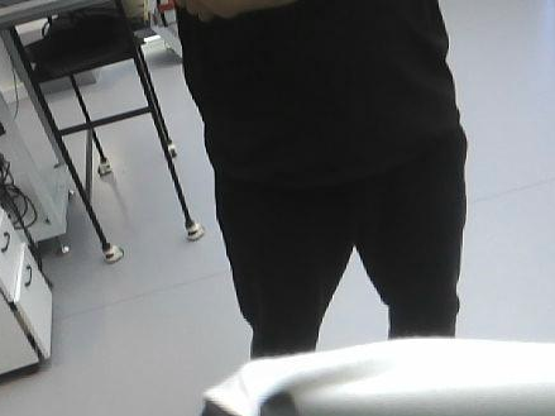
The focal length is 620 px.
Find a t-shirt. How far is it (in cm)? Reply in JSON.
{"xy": [314, 91], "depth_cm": 81.7}
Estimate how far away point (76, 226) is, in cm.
302.0
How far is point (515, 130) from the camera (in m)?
2.79
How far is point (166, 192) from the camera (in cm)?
312.1
